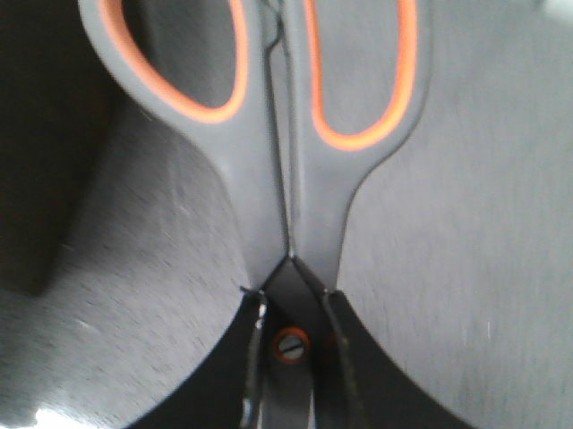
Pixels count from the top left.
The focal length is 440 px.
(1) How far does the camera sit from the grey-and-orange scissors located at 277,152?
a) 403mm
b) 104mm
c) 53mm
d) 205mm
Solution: b
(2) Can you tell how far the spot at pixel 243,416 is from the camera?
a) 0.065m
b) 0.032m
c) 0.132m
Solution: a
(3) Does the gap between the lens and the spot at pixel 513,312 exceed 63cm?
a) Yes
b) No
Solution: b
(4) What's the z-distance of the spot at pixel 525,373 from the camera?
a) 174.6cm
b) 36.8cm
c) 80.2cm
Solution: b
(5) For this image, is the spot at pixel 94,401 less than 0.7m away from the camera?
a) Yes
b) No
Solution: a
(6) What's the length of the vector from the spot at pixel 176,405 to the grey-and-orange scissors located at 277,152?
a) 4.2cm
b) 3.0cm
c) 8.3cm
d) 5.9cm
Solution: d
